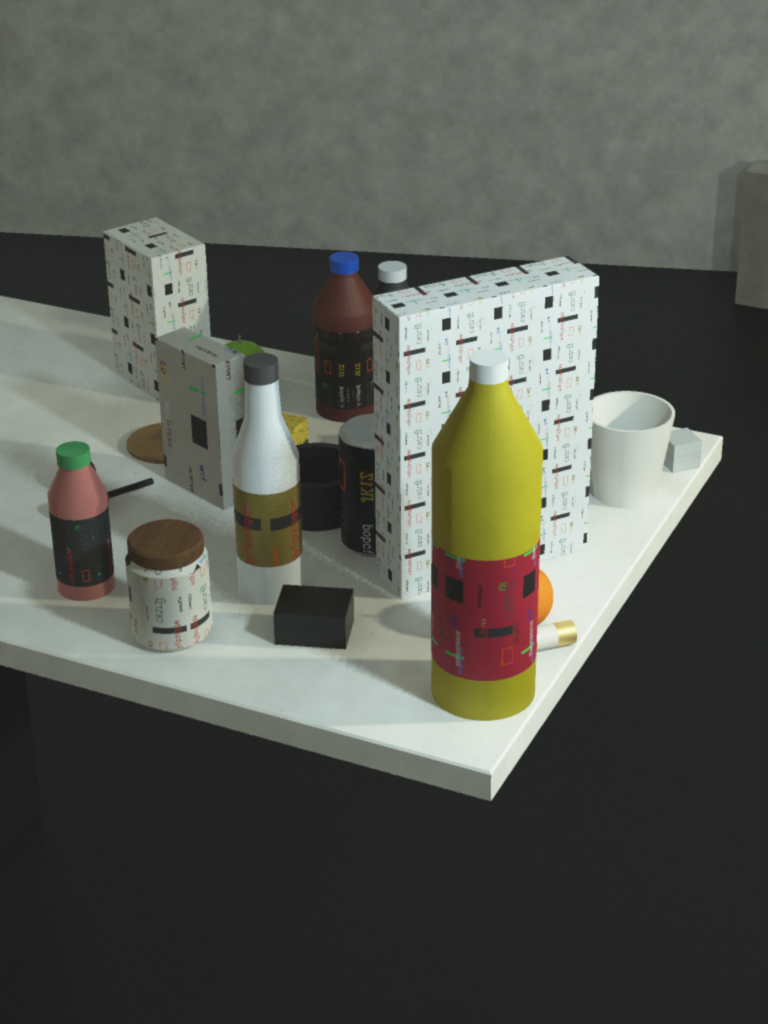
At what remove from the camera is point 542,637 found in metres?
1.720

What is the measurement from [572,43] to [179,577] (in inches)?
113.42

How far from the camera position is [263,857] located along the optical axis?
8.997 feet

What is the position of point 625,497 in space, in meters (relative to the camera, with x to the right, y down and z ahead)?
(0.236, -0.014, 1.938)

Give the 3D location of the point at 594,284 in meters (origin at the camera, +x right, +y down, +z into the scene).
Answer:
(0.185, -0.200, 1.742)

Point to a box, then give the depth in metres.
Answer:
(436, 375), 1.711 metres

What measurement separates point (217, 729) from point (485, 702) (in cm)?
142.0

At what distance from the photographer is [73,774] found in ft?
9.547

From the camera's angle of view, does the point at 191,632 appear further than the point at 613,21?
No

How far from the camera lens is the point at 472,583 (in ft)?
5.178

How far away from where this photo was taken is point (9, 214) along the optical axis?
15.525ft

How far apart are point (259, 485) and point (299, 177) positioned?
2.922m

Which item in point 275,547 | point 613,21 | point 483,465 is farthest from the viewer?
point 613,21

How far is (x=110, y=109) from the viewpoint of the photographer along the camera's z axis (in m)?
4.557

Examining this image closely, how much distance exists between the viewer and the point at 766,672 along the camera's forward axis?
3.118 meters

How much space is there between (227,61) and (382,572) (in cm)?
285.1

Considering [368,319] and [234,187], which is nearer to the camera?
[368,319]

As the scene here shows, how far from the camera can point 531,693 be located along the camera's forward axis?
5.443ft
